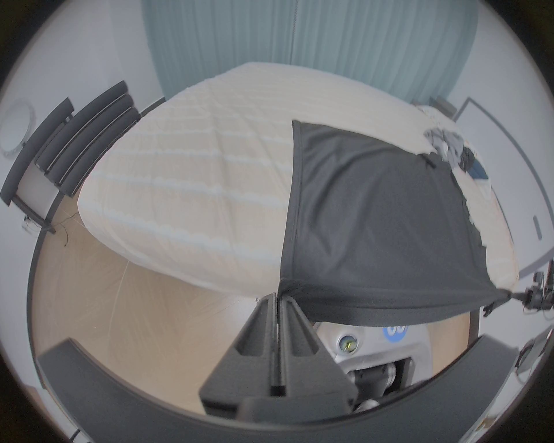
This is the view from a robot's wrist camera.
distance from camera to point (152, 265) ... 23 cm
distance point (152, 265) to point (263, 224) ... 23 cm
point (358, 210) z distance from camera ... 21 cm
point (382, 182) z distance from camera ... 24 cm
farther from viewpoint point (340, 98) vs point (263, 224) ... Point (340, 98)
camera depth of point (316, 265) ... 17 cm
